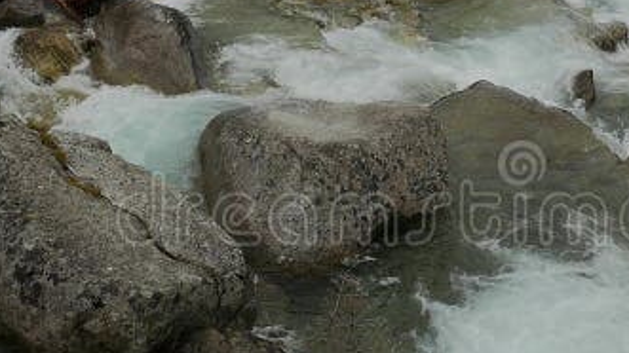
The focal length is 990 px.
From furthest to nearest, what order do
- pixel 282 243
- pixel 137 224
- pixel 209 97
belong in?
pixel 209 97 → pixel 282 243 → pixel 137 224

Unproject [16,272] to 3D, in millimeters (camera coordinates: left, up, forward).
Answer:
(2517, -818, 8678)

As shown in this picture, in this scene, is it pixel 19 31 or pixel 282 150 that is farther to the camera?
pixel 19 31

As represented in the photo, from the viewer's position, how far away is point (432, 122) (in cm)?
1206

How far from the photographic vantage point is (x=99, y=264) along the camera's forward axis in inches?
340

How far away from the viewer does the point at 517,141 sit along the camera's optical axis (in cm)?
1339

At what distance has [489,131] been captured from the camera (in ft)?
44.6

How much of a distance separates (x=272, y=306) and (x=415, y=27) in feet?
29.5

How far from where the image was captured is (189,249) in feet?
30.3

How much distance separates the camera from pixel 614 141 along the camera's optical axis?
1483 centimetres

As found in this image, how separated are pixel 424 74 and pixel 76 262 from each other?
350 inches

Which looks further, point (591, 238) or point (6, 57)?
point (6, 57)

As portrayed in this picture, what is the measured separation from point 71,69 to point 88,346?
24.0 feet

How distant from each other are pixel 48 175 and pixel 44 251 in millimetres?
810

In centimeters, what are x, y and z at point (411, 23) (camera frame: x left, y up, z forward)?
(-179, 282, 1824)

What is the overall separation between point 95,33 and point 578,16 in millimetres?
8863

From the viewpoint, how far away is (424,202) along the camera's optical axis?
462 inches

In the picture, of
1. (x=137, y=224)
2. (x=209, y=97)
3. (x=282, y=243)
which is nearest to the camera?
(x=137, y=224)

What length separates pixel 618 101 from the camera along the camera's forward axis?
16073mm

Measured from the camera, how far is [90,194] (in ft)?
30.2

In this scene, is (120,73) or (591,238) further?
(120,73)

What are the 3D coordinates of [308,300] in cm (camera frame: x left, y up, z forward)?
(5, -132, 1052)

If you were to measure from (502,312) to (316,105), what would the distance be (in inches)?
138
